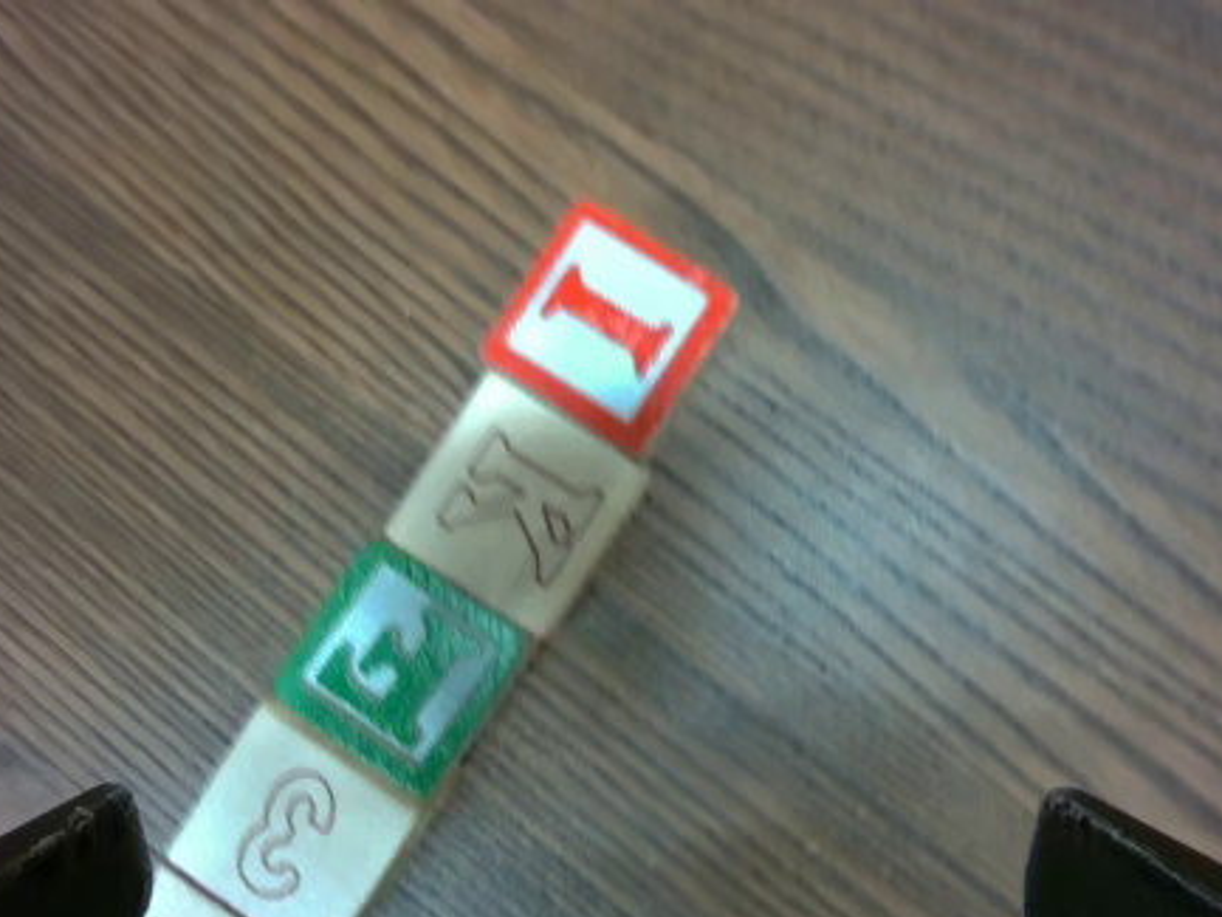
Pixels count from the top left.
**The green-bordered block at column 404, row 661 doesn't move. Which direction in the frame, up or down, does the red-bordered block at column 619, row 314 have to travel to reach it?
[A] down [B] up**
A

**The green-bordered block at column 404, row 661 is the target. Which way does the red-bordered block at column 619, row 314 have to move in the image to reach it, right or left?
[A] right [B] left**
B

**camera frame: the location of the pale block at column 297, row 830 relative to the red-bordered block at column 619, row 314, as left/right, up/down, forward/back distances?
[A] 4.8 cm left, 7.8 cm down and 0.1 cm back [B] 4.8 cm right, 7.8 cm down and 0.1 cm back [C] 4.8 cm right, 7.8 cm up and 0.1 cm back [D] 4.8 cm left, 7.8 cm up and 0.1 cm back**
A

